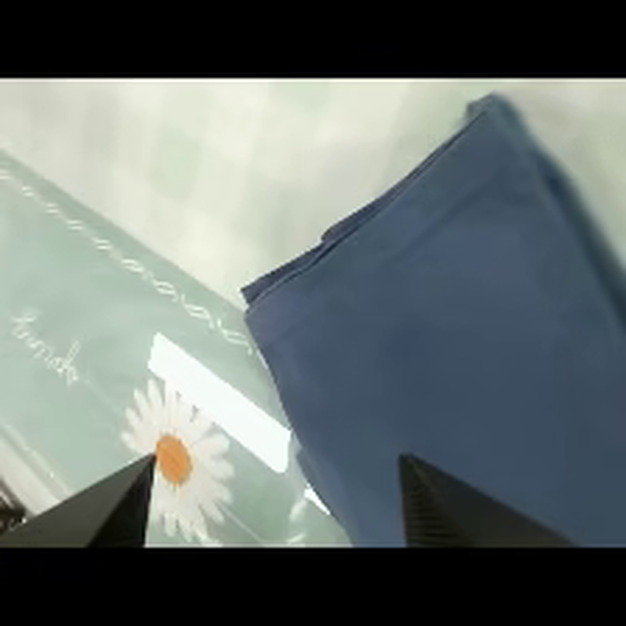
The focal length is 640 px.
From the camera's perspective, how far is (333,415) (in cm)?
37.4

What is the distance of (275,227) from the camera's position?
0.374 meters

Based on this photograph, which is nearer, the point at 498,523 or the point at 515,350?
the point at 498,523

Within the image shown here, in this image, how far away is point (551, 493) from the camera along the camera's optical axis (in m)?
0.304

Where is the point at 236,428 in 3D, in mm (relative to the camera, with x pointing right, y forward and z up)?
(-24, 430, -55)

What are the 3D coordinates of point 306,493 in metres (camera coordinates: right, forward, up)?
(0.021, 0.398, -0.090)

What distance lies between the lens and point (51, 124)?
1.685 ft

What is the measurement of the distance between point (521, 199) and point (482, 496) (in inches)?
6.75

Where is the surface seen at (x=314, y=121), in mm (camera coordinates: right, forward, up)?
(23, 342, 121)

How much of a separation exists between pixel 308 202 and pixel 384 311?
0.074 metres

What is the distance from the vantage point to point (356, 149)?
32.7cm

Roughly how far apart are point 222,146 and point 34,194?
235 millimetres

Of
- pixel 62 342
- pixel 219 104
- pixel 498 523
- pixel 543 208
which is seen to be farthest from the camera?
pixel 62 342

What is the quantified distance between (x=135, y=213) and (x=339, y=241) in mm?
179

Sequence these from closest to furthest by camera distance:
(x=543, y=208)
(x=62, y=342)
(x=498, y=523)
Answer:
(x=498, y=523) → (x=543, y=208) → (x=62, y=342)

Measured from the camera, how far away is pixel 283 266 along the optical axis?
0.378 m

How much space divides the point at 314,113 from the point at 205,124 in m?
0.086

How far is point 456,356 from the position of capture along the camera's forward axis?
320 millimetres

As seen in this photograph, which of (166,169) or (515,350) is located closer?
(515,350)

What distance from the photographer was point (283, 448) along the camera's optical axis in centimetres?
40.4

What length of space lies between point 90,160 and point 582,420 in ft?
1.258

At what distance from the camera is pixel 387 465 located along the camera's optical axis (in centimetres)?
35.6

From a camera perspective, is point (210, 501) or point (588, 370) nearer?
point (588, 370)
